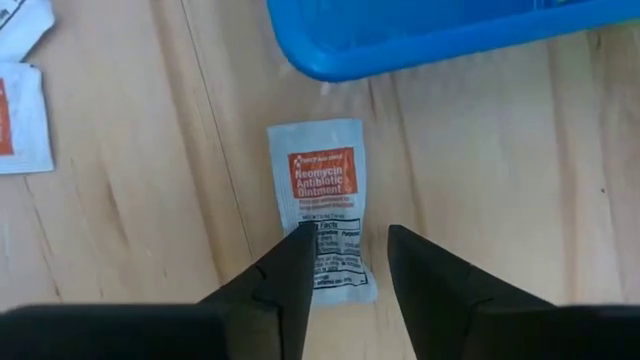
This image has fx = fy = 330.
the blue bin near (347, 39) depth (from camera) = 8.8 cm
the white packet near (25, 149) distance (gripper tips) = 9.2 cm
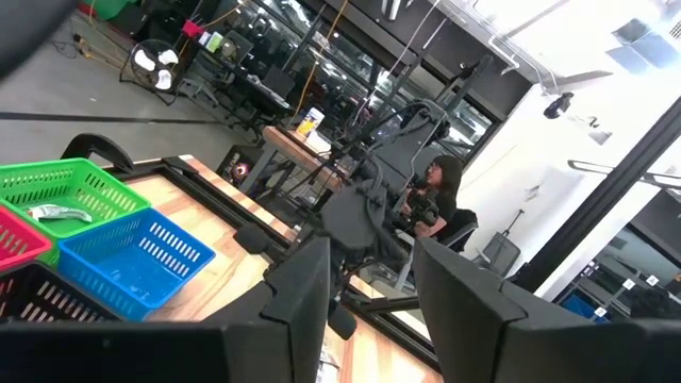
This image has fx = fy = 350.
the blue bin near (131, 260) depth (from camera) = 44.1 cm
